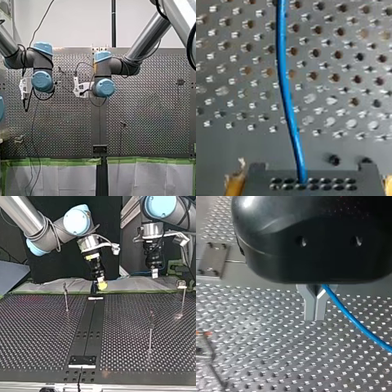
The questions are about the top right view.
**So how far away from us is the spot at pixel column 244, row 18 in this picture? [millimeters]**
367 millimeters.

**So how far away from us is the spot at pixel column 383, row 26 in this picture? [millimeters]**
364 millimeters.

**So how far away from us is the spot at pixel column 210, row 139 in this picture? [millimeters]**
375 millimeters.

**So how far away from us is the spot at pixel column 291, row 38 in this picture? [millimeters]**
367 millimeters.

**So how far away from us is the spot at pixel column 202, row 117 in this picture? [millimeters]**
374 millimeters.

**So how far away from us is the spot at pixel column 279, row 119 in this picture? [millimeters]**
372 millimeters.

